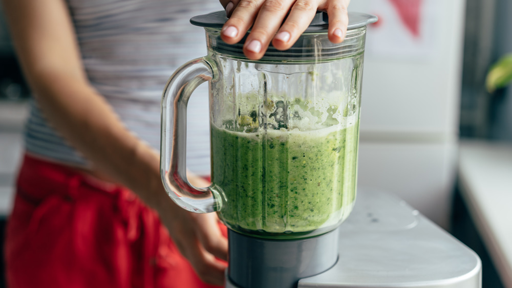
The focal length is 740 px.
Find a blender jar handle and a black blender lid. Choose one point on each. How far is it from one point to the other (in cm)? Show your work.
Blender jar handle: pixel (178, 138), depth ≈ 69.0 cm
Black blender lid: pixel (313, 27), depth ≈ 62.3 cm
Gap across the image ≈ 15.3 cm
Depth gap = 69.0 − 62.3 = 6.7 cm
Distance = √(gap across the image² + depth gap²) = √(15.3² + 6.7²) = 16.7 cm
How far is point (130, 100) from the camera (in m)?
1.031
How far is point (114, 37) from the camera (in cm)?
102.0
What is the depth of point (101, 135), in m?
0.865
